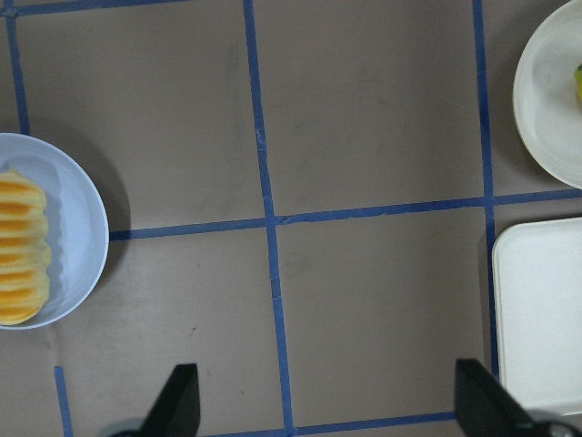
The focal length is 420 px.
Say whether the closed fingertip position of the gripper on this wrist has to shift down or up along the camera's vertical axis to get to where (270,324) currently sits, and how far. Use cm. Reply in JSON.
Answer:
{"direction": "down", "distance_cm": 5.9}

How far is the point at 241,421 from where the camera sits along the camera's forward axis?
1.561 feet

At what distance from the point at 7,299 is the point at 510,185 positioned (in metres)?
0.528

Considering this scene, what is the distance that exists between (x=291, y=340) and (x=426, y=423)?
7.26 inches

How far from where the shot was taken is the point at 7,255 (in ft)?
1.328

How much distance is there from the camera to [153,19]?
43.1cm

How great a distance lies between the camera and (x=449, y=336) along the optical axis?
47.3 centimetres

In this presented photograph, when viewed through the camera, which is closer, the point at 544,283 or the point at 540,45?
the point at 540,45

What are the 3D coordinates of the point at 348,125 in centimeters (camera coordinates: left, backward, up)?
(-5.9, -44.7, 9.9)

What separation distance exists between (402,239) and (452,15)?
0.240 m

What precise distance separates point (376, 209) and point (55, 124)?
350mm

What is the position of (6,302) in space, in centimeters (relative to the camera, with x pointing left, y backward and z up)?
(27.9, -41.0, -8.2)

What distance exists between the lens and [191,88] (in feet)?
1.441

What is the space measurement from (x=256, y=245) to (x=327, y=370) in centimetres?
16.2

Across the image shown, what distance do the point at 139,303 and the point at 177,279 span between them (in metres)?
0.049

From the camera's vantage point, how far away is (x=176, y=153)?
44.5 centimetres

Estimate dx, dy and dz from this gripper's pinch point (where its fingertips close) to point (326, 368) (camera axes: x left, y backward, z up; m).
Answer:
(-0.026, -0.313, -0.109)

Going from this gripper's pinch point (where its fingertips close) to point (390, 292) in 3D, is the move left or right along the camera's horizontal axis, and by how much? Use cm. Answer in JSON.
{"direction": "right", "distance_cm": 9.6}

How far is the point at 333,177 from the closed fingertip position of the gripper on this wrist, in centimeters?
31.1

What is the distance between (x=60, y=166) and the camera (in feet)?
1.424

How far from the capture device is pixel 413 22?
43.9 cm

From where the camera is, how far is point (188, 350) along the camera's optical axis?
0.466m

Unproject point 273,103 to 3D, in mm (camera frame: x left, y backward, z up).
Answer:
(21, -443, 121)
